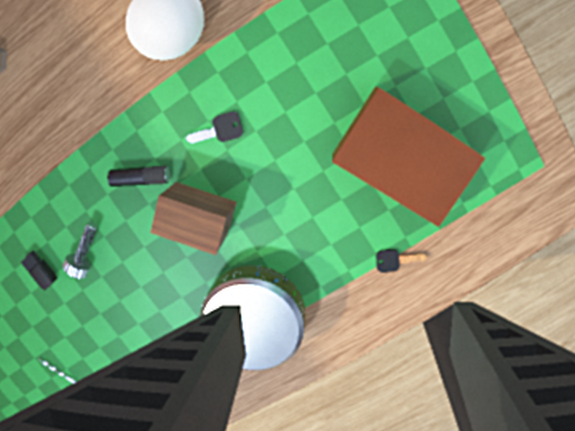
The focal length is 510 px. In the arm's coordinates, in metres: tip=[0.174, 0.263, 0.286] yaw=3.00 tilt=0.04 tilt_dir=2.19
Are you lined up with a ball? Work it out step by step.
Ball: pixel (165, 19)
Going straight down, the gripper lands at: (337, 159)
Gap right in the image ≈ -0.113 m
Gap up in the image ≈ 0.100 m
Image right, in the arm's axes = (cos(yaw), sin(yaw)) = (cos(3.00), sin(3.00)) = (-0.990, 0.141)
Image up, in the arm's axes = (-sin(yaw), cos(yaw)) = (-0.141, -0.990)
Move = gap right × image right + gap up × image up = -0.113 × (-0.990, 0.141) + 0.100 × (-0.141, -0.990) = (0.098, -0.115) m
Target = tip + move = (0.174, 0.263) + (0.098, -0.115) = (0.272, 0.148) m
Distance to move = √(0.098² + (-0.115)²) = 0.151 m
Lined up (within 0.02 m)? 0.151 ≥ 0.02, so no
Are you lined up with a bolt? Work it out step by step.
Bolt: pixel (79, 259)
Going straight down, the gripper lands at: (337, 159)
Gap right in the image ≈ -0.220 m
Gap up in the image ≈ -0.083 m
Image right, in the arm's axes = (cos(yaw), sin(yaw)) = (cos(3.00), sin(3.00)) = (-0.990, 0.141)
Image up, in the arm's axes = (-sin(yaw), cos(yaw)) = (-0.141, -0.990)
Move = gap right × image right + gap up × image up = -0.220 × (-0.990, 0.141) + (-0.083) × (-0.141, -0.990) = (0.230, 0.051) m
Target = tip + move = (0.174, 0.263) + (0.230, 0.051) = (0.404, 0.314) m
Distance to move = √(0.230² + 0.051²) = 0.236 m
Lined up (within 0.02 m)? 0.236 ≥ 0.02, so no
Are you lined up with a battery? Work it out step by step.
Battery: pixel (138, 176)
Going straight down, the gripper lands at: (337, 159)
Gap right in the image ≈ -0.156 m
Gap up in the image ≈ -0.013 m
Image right, in the arm's axes = (cos(yaw), sin(yaw)) = (cos(3.00), sin(3.00)) = (-0.990, 0.141)
Image up, in the arm's axes = (-sin(yaw), cos(yaw)) = (-0.141, -0.990)
Move = gap right × image right + gap up × image up = -0.156 × (-0.990, 0.141) + (-0.013) × (-0.141, -0.990) = (0.156, -0.009) m
Target = tip + move = (0.174, 0.263) + (0.156, -0.009) = (0.330, 0.254) m
Distance to move = √(0.156² + (-0.009)²) = 0.156 m
Lined up (within 0.02 m)? 0.156 ≥ 0.02, so no
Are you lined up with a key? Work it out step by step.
Key: pixel (221, 128)
Going straight down, the gripper lands at: (337, 159)
Gap right in the image ≈ -0.089 m
Gap up in the image ≈ 0.020 m
Image right, in the arm's axes = (cos(yaw), sin(yaw)) = (cos(3.00), sin(3.00)) = (-0.990, 0.141)
Image up, in the arm's axes = (-sin(yaw), cos(yaw)) = (-0.141, -0.990)
Move = gap right × image right + gap up × image up = -0.089 × (-0.990, 0.141) + 0.020 × (-0.141, -0.990) = (0.085, -0.032) m
Target = tip + move = (0.174, 0.263) + (0.085, -0.032) = (0.259, 0.231) m
Distance to move = √(0.085² + (-0.032)²) = 0.091 m
Lined up (within 0.02 m)? 0.091 ≥ 0.02, so no
